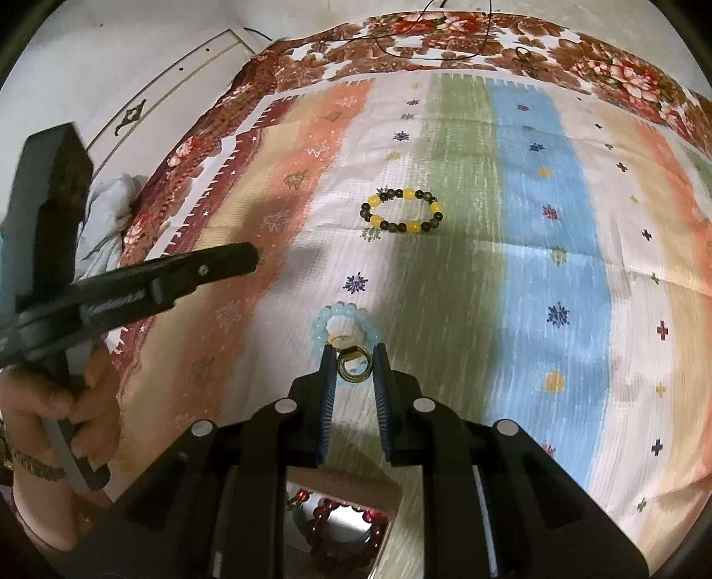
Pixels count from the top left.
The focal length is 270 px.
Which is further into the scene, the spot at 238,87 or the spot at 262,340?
spot at 238,87
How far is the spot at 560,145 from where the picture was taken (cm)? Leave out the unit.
25.9
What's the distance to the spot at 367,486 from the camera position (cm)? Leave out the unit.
16.4
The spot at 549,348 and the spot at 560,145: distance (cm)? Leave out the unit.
28.7
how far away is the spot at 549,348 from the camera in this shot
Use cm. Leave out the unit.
17.9
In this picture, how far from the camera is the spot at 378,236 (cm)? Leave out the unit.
27.4
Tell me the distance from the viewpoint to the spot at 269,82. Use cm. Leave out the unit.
59.9
